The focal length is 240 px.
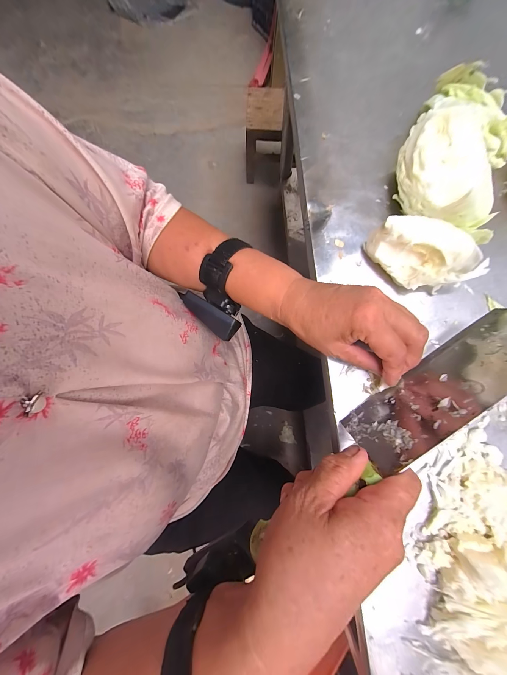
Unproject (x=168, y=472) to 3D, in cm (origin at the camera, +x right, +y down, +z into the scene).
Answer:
(-8.9, 14.2, 25.2)

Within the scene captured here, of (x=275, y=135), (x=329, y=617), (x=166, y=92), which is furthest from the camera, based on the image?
(x=166, y=92)

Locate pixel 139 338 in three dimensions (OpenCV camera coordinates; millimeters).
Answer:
(-102, 1, 215)

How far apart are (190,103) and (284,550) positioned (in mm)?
1795

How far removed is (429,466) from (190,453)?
256 millimetres

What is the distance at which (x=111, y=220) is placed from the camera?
0.22 m

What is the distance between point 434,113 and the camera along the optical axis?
24.3 centimetres

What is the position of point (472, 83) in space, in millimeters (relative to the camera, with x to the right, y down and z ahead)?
(236, -274, 259)

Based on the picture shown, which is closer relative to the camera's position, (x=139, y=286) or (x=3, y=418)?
(x=3, y=418)

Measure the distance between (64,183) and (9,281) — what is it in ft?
0.29

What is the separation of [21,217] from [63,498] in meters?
0.18

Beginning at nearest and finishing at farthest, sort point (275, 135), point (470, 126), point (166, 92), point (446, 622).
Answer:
point (446, 622) → point (470, 126) → point (275, 135) → point (166, 92)

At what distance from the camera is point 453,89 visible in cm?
25.8

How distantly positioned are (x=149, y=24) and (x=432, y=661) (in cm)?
230.3

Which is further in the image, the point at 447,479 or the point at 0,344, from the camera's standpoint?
the point at 447,479

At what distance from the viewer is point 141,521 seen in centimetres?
22.8

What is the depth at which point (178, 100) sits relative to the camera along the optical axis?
4.179 feet

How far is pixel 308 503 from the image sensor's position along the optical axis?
5.83 inches

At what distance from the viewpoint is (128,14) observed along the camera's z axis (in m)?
1.30

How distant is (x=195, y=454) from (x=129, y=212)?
0.28 meters

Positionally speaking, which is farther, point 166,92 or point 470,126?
point 166,92

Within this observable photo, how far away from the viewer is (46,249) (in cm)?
15.5

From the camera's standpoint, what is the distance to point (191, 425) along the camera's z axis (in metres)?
0.29
